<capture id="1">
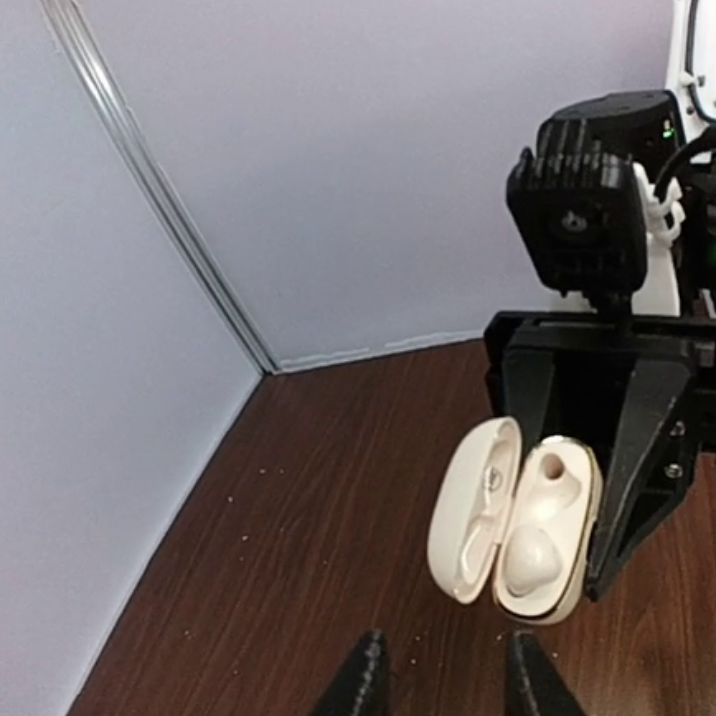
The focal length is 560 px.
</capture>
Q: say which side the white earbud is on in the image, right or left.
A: right
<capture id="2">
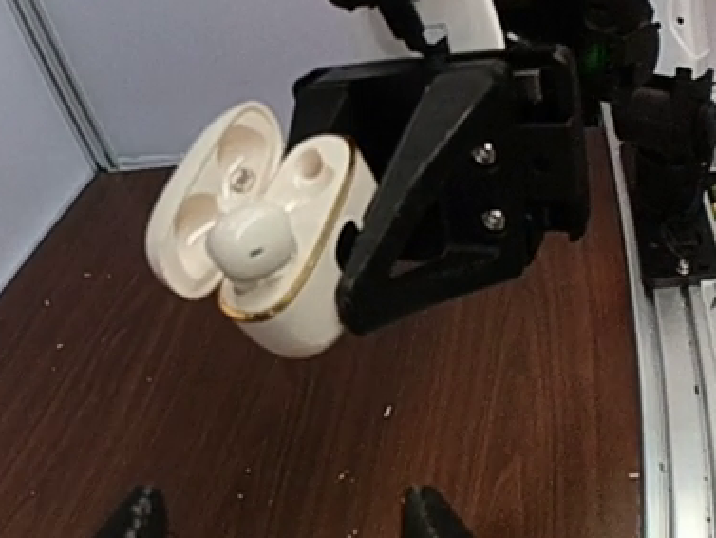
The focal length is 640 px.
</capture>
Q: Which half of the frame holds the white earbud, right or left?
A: left
